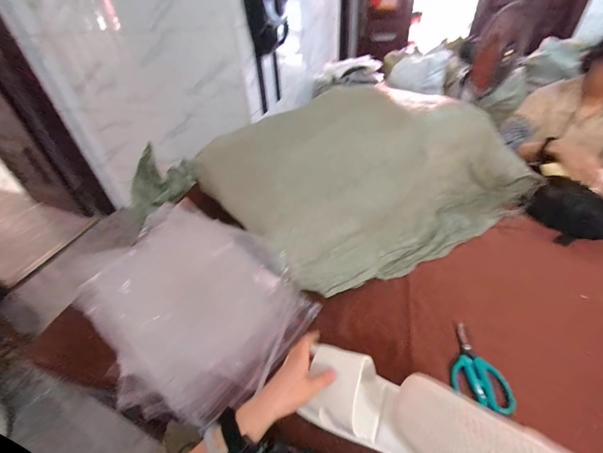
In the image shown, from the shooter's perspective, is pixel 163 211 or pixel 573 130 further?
pixel 573 130

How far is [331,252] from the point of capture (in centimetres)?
64.1

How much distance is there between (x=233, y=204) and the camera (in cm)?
68.0

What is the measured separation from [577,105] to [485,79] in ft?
3.04

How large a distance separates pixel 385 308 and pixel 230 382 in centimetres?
32.7

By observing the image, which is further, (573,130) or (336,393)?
(573,130)

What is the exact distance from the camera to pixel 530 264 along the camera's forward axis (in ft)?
2.13

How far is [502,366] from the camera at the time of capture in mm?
504

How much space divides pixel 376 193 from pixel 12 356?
1635 millimetres

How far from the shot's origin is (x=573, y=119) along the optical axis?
0.99 meters

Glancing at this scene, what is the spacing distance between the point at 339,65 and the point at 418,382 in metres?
2.67

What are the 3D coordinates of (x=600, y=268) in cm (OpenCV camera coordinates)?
(65.8, 9.3, 61.1)

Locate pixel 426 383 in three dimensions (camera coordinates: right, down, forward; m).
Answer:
(0.161, 0.202, 0.358)

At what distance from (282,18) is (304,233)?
1386 millimetres

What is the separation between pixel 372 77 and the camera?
2.32m

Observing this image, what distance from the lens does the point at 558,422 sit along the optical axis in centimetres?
43.8

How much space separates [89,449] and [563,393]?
1843 millimetres

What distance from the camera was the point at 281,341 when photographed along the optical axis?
538 mm

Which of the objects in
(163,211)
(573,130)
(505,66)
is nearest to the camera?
(163,211)

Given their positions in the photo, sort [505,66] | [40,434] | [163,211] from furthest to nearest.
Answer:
1. [505,66]
2. [40,434]
3. [163,211]

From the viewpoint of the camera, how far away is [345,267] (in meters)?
0.63

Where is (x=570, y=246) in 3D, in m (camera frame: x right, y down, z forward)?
(0.646, 0.049, 0.668)

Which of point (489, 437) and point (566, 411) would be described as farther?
point (566, 411)
